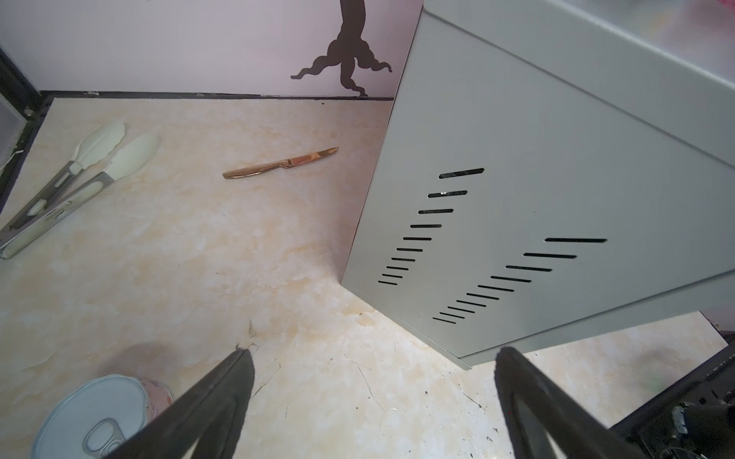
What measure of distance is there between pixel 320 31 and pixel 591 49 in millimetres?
580

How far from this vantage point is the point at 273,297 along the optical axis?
35.2 cm

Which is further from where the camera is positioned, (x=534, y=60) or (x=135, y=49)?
(x=135, y=49)

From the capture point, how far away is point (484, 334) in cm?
27.2

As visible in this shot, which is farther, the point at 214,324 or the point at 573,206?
the point at 214,324

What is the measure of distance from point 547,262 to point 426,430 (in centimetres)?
25.7

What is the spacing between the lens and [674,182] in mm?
112

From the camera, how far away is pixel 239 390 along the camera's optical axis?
0.290 ft

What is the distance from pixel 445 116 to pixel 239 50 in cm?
55.8

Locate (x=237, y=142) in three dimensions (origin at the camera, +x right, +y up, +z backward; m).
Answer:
(-0.253, 0.133, -0.484)

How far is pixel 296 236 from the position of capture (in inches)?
16.07

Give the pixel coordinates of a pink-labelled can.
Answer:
[95, 417]

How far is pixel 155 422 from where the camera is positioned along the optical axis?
6.1 cm

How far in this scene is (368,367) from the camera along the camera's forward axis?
1.091ft

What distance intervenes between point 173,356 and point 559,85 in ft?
1.357

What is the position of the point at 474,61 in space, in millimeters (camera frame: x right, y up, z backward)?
(48, 69, -120)

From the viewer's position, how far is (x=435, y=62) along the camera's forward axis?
128 mm

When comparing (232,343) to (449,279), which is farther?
(232,343)
